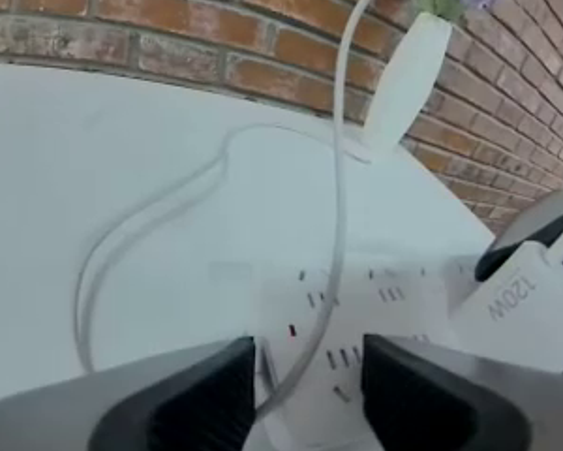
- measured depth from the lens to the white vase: 32.9 centimetres
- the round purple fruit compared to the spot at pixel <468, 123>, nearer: not in the image
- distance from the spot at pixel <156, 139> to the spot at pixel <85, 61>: 21.2 centimetres
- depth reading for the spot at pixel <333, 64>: 40.4 centimetres
